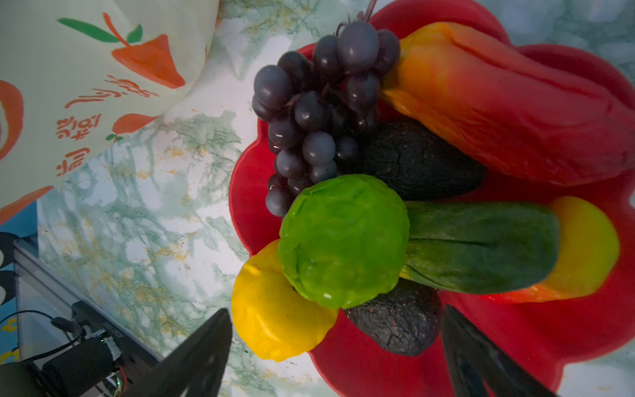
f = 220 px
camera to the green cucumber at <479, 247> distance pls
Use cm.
10.6 cm
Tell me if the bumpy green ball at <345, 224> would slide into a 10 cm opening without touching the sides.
yep
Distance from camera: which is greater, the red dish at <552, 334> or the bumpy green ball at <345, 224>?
the red dish
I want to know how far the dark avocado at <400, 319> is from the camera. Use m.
0.143 m
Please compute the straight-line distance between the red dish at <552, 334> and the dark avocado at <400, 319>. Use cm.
8.6 cm
